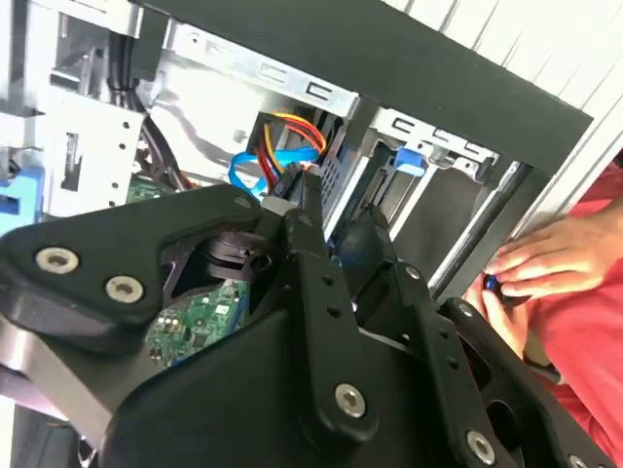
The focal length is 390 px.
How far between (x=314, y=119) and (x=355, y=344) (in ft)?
0.859

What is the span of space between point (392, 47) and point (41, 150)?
6.25 inches

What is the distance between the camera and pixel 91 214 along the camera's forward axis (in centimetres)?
7.8

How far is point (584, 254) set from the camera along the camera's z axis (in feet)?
1.492

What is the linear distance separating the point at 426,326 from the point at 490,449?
0.102 ft

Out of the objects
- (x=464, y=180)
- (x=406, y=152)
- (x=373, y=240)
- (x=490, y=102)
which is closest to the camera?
(x=373, y=240)

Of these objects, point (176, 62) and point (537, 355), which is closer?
point (176, 62)

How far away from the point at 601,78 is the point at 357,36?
38.4 cm

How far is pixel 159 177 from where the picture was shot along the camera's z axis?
0.267 m

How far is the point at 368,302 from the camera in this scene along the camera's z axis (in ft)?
0.417

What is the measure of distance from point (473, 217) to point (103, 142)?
20.7 cm

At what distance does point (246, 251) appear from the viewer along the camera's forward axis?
113 millimetres

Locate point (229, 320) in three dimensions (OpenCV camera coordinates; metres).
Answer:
(-0.093, 0.102, 0.448)

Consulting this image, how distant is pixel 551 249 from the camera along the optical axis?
18.22 inches

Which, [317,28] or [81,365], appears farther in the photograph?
[317,28]

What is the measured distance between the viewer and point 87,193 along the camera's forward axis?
18.0cm

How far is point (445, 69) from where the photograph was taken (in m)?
0.176

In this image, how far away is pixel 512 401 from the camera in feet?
0.304

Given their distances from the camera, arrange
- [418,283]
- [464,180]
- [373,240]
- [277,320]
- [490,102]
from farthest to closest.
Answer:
[464,180], [490,102], [373,240], [418,283], [277,320]

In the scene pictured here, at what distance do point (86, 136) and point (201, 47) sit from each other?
65 millimetres

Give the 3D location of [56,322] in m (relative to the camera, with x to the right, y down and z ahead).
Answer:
(-0.040, 0.014, 0.061)

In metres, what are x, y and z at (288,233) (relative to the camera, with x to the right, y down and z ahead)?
(-0.006, 0.000, 0.113)

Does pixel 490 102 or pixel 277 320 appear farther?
pixel 490 102
